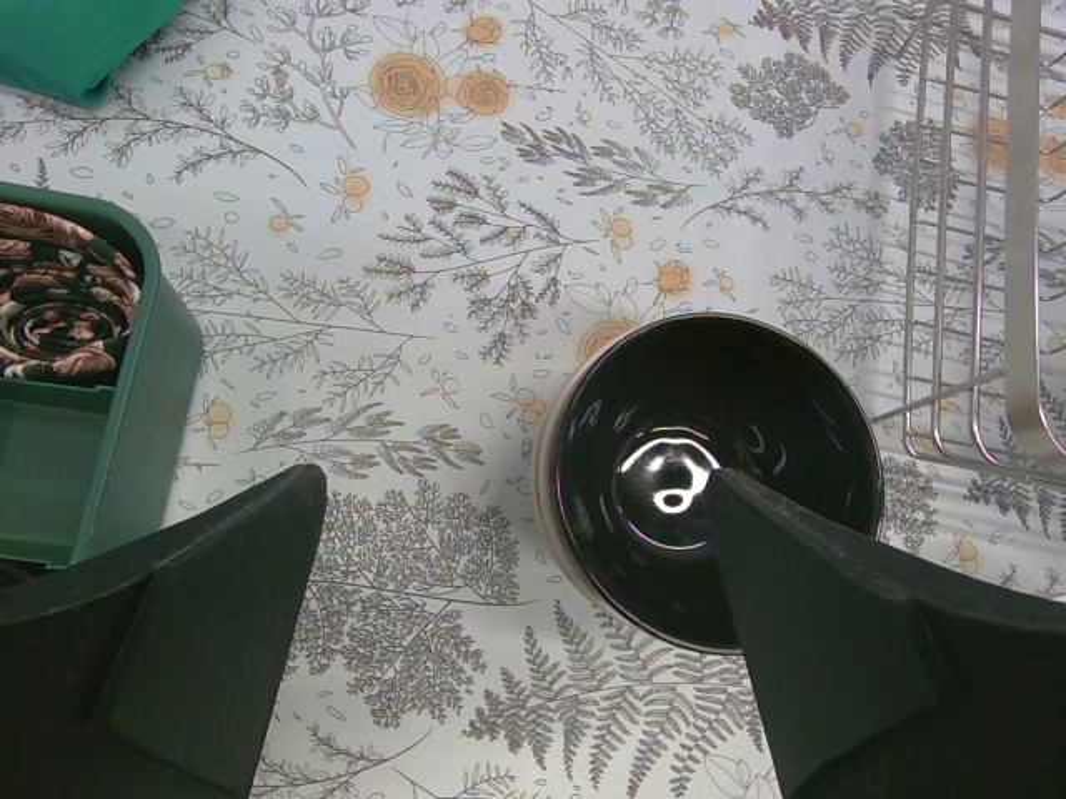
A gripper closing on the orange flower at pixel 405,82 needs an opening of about 4cm.
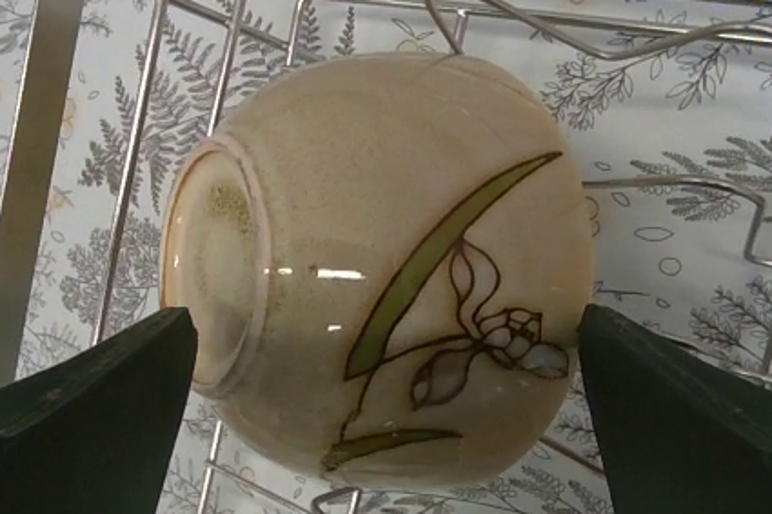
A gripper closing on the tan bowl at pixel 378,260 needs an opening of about 10cm.
